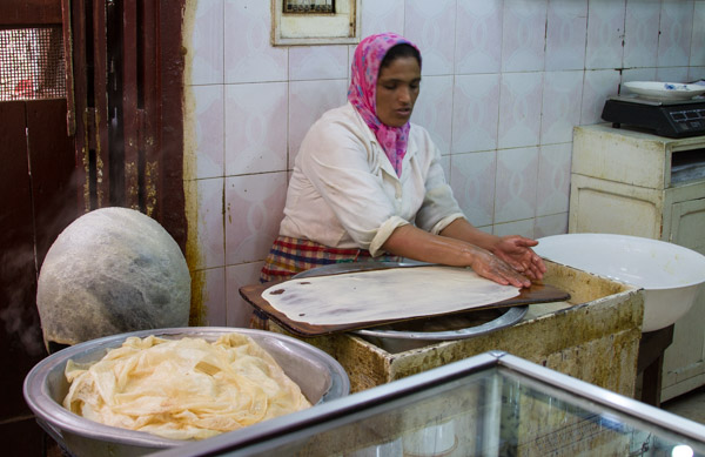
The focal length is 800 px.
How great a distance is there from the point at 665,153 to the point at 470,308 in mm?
1924

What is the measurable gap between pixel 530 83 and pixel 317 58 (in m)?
1.25

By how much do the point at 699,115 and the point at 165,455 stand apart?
3674mm

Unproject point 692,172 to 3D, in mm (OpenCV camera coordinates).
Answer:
(1668, -276, 3945)

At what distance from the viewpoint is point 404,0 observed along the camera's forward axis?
3367 mm

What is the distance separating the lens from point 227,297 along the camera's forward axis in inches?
125

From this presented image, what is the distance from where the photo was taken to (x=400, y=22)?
3.38m

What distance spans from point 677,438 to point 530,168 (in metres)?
2.96

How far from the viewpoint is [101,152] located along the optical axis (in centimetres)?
281

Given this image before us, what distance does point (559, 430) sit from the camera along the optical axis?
4.26ft

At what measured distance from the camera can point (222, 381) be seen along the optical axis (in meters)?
1.76

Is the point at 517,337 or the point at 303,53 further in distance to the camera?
the point at 303,53

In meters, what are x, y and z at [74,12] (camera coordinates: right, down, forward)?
(-0.93, -0.72, 2.69)

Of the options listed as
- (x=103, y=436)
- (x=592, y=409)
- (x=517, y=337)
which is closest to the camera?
(x=592, y=409)

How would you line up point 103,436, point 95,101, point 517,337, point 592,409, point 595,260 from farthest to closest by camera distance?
point 595,260, point 95,101, point 517,337, point 103,436, point 592,409

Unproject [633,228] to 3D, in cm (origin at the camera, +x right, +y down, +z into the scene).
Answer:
(137, 0, 391)

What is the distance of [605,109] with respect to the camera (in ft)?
13.7

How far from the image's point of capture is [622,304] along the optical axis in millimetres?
2576

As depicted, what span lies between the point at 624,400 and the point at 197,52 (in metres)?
2.12

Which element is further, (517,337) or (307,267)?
(307,267)

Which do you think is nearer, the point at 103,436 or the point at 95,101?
the point at 103,436

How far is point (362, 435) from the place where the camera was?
1195 mm

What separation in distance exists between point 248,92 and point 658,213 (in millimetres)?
2032
